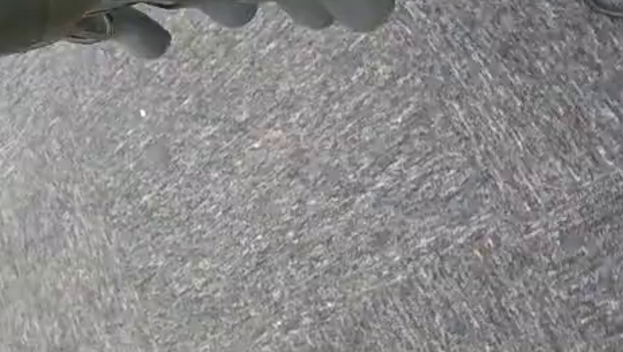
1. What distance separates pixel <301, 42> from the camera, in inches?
about 27.5 in
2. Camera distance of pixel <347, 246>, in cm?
about 63.8 cm
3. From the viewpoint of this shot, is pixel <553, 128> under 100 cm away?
yep
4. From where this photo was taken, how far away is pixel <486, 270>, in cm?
about 56.7 cm
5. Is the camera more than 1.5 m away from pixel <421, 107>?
nope
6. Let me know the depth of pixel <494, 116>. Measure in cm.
about 58.3 cm
